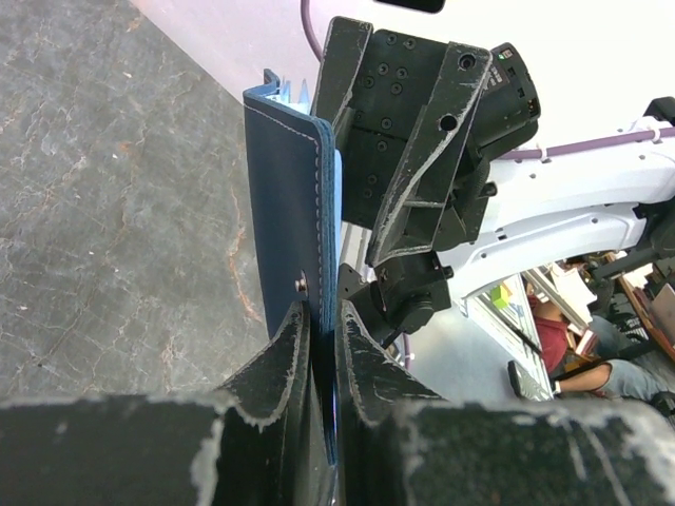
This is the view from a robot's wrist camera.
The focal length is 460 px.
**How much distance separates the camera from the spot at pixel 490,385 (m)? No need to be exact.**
0.75 meters

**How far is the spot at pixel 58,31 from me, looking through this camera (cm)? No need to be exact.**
48 centimeters

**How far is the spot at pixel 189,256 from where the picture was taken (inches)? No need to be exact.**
17 inches

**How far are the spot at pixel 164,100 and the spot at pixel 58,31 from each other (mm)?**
124 millimeters

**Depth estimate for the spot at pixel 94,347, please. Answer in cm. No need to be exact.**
33 centimeters

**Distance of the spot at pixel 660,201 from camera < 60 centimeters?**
yes

